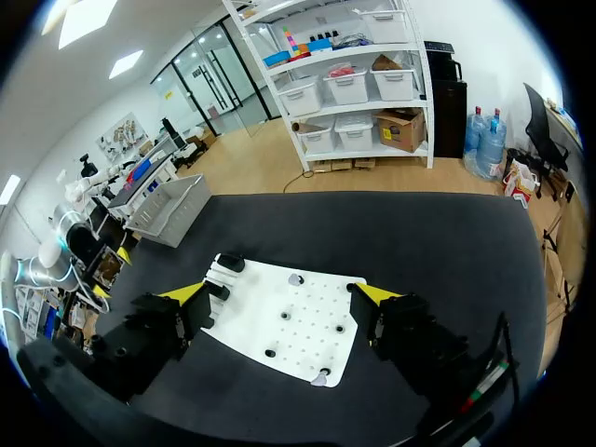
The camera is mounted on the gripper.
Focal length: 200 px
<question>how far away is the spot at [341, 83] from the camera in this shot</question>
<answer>About 1.049 metres.</answer>
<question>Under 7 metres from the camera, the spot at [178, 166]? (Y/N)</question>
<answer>Y.</answer>
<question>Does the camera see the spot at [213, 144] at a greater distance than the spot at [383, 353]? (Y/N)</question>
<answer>Y.</answer>
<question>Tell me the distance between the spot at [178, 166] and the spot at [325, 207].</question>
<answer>About 4.077 metres.</answer>
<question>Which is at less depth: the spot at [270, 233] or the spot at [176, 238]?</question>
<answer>The spot at [270, 233].</answer>
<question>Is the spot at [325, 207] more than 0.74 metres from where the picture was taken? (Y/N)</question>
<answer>N.</answer>
